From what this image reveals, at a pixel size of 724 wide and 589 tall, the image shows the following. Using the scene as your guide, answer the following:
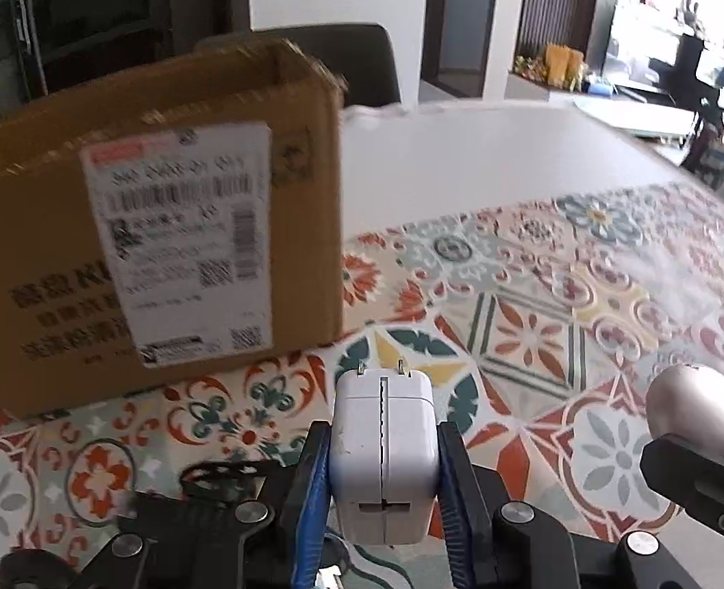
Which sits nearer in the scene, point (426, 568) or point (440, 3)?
point (426, 568)

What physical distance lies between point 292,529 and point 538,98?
104.27 inches

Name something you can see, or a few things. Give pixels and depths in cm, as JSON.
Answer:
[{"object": "patterned tablecloth", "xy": [532, 329], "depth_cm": 26.5}, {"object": "white wall charger", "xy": [383, 452], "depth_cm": 10.4}, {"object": "open cardboard box", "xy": [135, 260], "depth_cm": 16.5}]

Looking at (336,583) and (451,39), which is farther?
(451,39)

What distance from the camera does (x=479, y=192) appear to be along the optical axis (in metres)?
0.399

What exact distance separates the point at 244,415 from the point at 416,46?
4.959 ft

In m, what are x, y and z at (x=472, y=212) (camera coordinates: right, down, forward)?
(0.099, -0.075, 0.369)

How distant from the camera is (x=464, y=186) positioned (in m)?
0.406

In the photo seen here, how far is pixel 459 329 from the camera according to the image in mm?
265

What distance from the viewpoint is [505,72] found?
2.411 m

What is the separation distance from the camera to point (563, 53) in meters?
2.001

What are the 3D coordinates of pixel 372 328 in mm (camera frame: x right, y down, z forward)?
(7, 21, 266)

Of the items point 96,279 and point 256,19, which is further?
point 256,19

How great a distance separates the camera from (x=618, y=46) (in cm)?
235.4

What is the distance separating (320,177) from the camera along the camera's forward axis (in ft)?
0.565

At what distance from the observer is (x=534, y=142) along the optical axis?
51.5cm

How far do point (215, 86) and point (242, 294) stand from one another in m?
0.157

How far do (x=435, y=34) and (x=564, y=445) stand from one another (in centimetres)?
381.9
